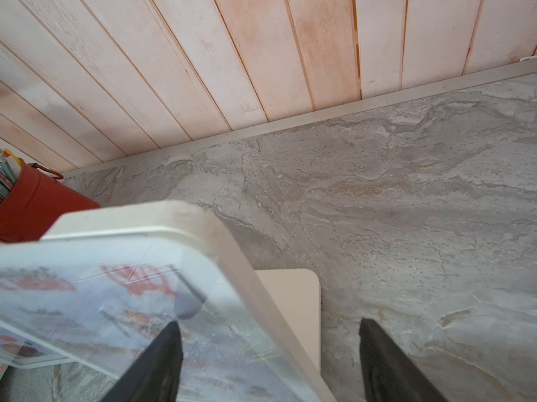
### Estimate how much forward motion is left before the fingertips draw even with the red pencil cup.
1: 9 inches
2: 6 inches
1

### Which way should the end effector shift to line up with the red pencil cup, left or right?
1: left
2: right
1

